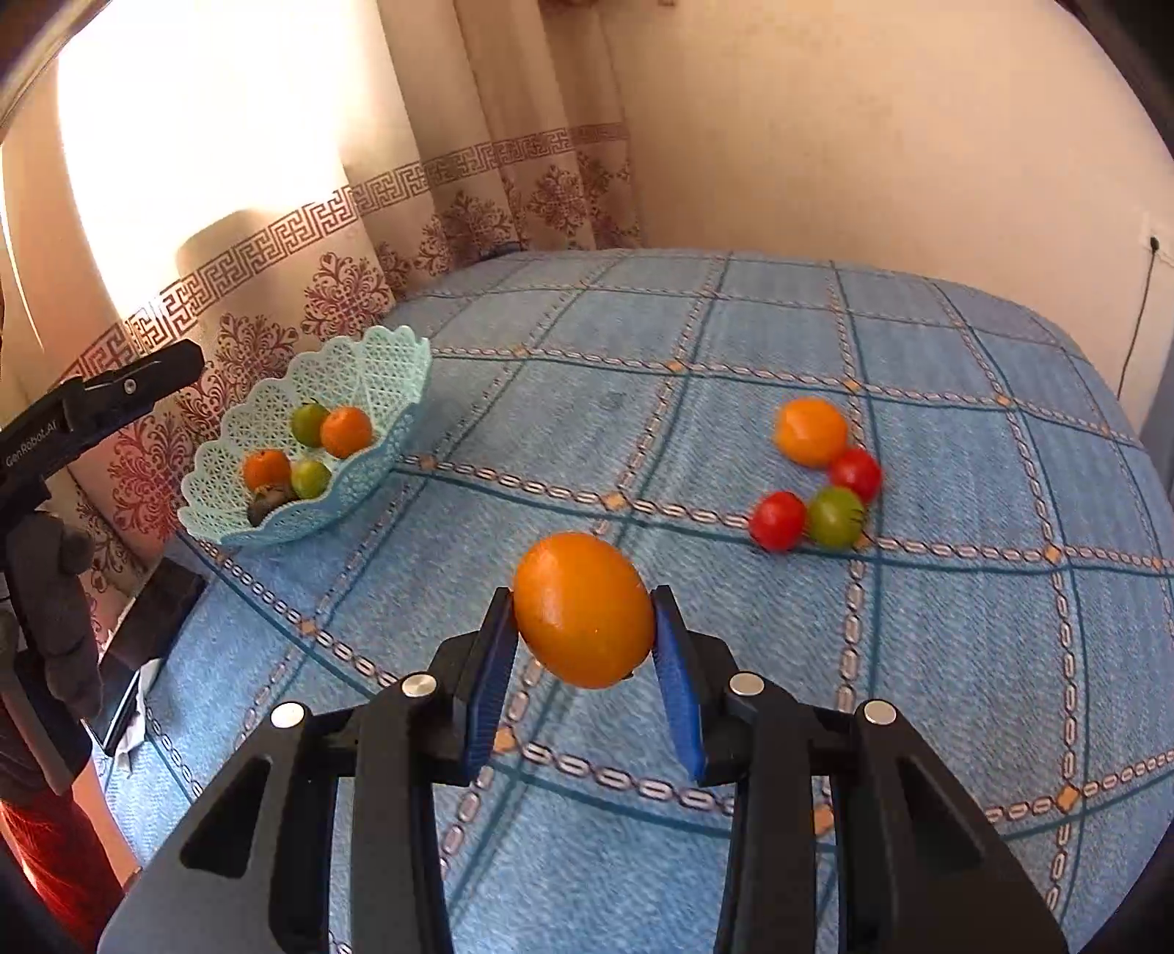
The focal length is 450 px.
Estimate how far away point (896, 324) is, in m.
0.31
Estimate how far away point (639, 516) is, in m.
0.23
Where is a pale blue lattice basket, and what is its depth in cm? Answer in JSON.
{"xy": [381, 372], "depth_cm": 33.4}
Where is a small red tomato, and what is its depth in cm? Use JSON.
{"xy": [780, 514], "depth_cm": 18.5}
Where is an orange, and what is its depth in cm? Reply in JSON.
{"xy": [580, 601], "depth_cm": 9.8}
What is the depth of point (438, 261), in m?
0.57
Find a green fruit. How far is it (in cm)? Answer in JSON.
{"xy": [833, 511], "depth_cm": 17.8}
